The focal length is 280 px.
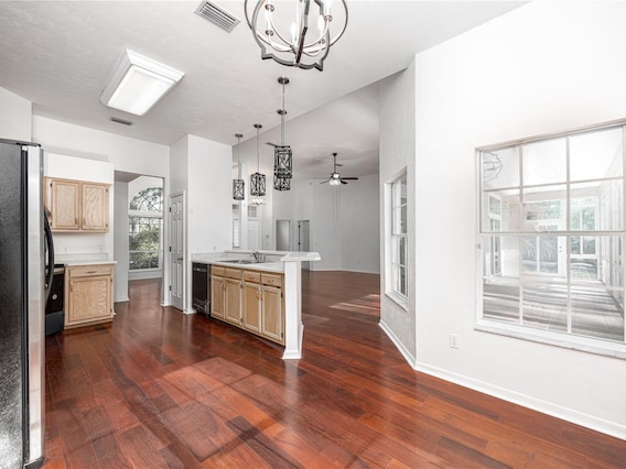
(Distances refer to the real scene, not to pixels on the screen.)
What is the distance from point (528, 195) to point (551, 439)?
1670 mm

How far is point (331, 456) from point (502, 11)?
3.36 meters

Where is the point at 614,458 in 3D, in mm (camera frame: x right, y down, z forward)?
(1753, 1302, 1560)

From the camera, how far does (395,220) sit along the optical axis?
3727 millimetres

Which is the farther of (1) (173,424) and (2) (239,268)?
(2) (239,268)

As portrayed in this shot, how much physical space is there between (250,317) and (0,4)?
349 centimetres

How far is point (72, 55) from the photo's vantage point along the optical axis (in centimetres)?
288

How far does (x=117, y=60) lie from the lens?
2933 mm

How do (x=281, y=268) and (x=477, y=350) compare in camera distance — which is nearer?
(x=477, y=350)

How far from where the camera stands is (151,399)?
2318mm

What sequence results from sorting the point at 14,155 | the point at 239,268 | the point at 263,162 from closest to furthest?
the point at 14,155 < the point at 239,268 < the point at 263,162

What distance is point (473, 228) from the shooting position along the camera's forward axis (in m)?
2.35

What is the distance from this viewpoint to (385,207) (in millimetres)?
3846

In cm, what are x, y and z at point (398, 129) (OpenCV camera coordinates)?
(99, -121, 322)

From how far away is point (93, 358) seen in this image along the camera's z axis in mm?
3131

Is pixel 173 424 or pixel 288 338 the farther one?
pixel 288 338

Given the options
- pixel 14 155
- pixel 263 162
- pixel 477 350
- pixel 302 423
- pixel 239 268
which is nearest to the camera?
pixel 14 155

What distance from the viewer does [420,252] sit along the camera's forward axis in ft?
8.83

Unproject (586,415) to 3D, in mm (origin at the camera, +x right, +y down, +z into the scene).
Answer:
(1856, 1226, 1828)

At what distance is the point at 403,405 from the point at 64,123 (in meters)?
5.98

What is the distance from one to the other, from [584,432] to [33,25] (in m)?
5.14

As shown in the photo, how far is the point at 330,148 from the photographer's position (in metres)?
6.76

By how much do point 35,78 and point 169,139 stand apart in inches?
80.2
